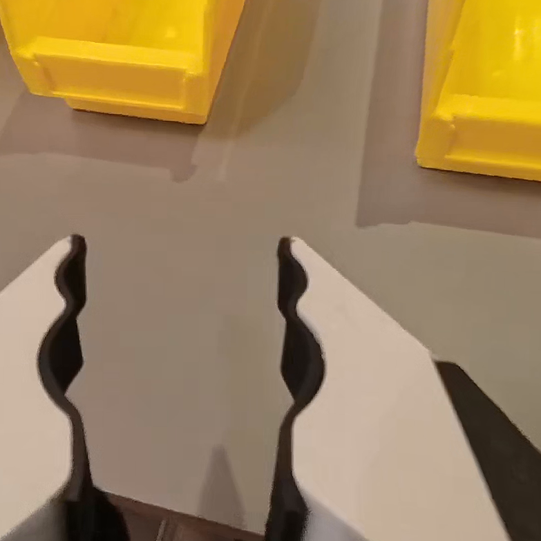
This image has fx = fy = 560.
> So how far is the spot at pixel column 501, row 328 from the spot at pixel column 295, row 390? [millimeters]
About 168 mm.
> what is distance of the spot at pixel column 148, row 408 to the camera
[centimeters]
About 22.2 cm.
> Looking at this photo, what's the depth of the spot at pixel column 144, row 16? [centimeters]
About 35.6 cm.
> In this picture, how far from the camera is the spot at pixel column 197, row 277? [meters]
About 0.257 m.
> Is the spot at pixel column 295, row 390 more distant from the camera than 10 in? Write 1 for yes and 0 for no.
0
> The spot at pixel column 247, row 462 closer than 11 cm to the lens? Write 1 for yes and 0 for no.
0
